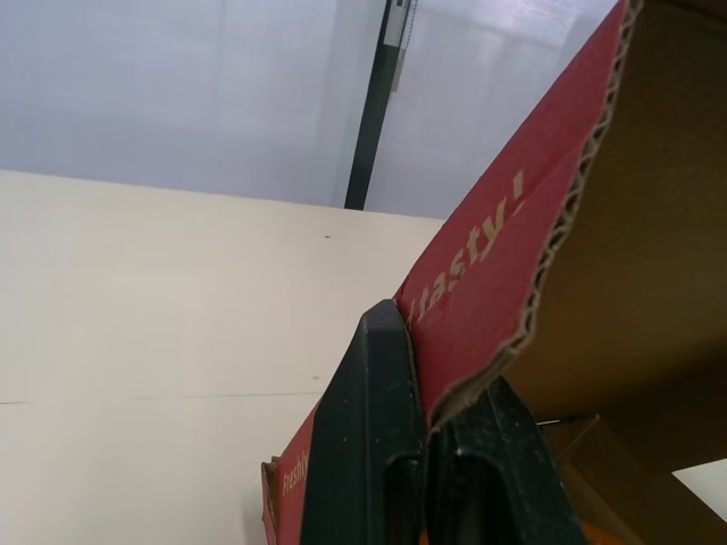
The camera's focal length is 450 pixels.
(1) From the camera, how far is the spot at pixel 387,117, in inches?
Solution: 30 in.
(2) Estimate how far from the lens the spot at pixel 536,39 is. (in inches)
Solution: 29 in.
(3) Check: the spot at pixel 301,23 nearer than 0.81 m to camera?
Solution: Yes.
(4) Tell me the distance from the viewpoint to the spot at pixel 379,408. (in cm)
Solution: 6 cm.
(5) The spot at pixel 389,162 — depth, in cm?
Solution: 81 cm.
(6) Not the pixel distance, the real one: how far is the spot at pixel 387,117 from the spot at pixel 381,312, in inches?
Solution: 29 in.
